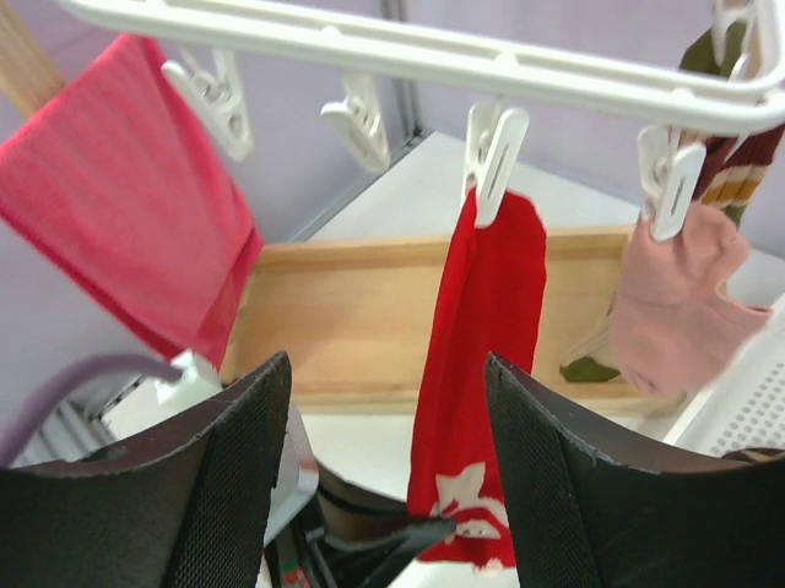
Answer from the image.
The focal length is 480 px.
(1) Sighting down the gripper, is the red sock at pixel (488, 303) within 4cm of that line? Return a boolean.
Solution: false
(2) Give the horizontal offset in the image from the fingertips to the white clip at pixel (356, 119). (Unit: centimetres) Number only. Count right as positive.
Solution: -1.2
(3) how much to nudge the hand left or right for the pale pink knitted sock at pixel (677, 330)
(Unit: centimetres) Number only. Positive means right.
Solution: +18.2
(4) In gripper-forward terms, how far away is the red sock at pixel (488, 303) from the tips, in centimetres? Number only.
Solution: 7.0
(5) Along the approach vector, what's the offset from the TCP to the white clip at pixel (356, 119), in centimetres? Number only.
Solution: 11.1
